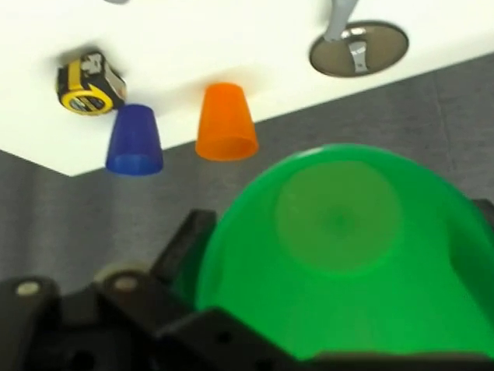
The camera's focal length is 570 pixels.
Estimate the orange cup near [225, 123]'s real width, not how big it looks in the image.
[A] 6.8 cm
[B] 12.9 cm
-> [A]
Need the farther of the orange cup near [225, 123] and the green cup near [342, 306] from the camera.
[A] the green cup
[B] the orange cup
-> [B]
What's the end-to-end length of the orange cup near [225, 123]?
[A] 9.8 cm
[B] 2.3 cm
[C] 4.7 cm
-> [A]
What is the distance between the camera and the tape measure?
[A] 113.4 cm
[B] 62.6 cm
-> [B]
The blue cup near [134, 138] less wide than 3 cm?
[A] No
[B] Yes
-> [A]
I'd like the real length of the blue cup near [134, 138], please.
[A] 9.5 cm
[B] 22.8 cm
[C] 14.7 cm
[D] 6.1 cm
-> [A]
